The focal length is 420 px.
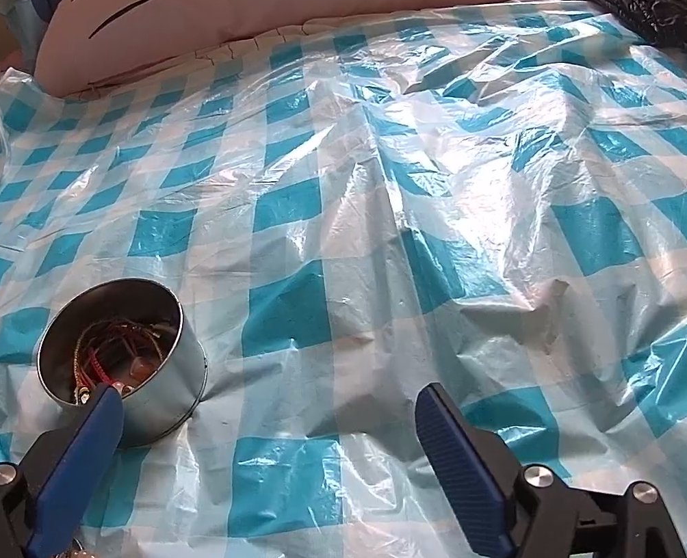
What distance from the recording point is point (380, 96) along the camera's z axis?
48.9 cm

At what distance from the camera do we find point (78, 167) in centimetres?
52.1

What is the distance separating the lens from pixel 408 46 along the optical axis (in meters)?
0.587

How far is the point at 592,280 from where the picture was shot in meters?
0.220

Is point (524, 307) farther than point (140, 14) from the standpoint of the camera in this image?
No

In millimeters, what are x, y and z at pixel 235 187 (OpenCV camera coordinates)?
(-98, -85, 373)

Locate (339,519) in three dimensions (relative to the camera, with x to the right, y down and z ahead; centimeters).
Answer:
(0.2, 10.5, 16.5)

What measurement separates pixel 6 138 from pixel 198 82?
368mm

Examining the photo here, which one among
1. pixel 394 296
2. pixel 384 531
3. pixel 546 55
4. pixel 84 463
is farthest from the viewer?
pixel 546 55

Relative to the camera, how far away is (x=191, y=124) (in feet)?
1.754

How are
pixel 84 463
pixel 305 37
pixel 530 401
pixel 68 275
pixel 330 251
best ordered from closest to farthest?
pixel 84 463, pixel 530 401, pixel 330 251, pixel 68 275, pixel 305 37

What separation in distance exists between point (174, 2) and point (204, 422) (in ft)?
2.661

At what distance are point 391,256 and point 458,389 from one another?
0.092 meters

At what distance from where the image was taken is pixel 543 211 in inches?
10.17

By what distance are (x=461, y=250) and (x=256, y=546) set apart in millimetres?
195

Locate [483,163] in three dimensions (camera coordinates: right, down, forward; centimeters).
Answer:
(11.8, -9.3, 32.5)

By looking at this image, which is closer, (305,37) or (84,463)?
(84,463)

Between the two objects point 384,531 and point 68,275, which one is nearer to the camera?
point 384,531

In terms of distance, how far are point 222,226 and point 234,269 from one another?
0.185 feet

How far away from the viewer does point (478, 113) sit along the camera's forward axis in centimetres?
42.7

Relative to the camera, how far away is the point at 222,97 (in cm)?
59.0

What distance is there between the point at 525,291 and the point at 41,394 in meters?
0.315

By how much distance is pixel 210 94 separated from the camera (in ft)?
2.024
